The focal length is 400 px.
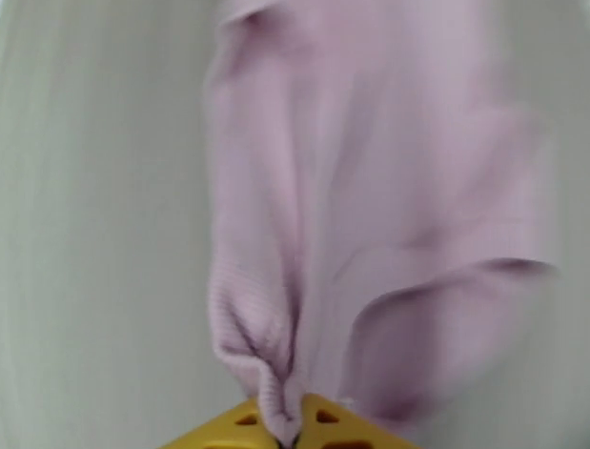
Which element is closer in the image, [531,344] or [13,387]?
[13,387]

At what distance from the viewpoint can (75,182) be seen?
0.605 feet

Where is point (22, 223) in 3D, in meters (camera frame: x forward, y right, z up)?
(0.173, -0.143, 0.000)

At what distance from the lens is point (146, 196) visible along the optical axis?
19.6 centimetres

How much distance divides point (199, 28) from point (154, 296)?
0.153m

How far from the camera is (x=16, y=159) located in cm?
17.3

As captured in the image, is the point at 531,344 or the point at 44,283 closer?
the point at 44,283

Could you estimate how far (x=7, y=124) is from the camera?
17.2 cm

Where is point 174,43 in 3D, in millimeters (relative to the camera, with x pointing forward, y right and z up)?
(205, -68, 103)

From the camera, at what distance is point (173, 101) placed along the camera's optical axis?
20.3 cm

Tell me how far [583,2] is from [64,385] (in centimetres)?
70.5

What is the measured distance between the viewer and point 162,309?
195 mm

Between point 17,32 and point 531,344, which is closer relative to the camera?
point 17,32

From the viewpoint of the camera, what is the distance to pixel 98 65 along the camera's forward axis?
0.190 m

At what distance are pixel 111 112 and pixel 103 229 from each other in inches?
2.46

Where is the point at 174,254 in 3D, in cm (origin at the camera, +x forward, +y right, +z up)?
(19.9, -6.1, -1.5)

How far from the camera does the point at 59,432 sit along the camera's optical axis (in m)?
0.170

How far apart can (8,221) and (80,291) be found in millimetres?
56

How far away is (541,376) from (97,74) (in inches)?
15.95

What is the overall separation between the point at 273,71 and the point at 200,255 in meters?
0.103

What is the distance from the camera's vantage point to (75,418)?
0.572 ft
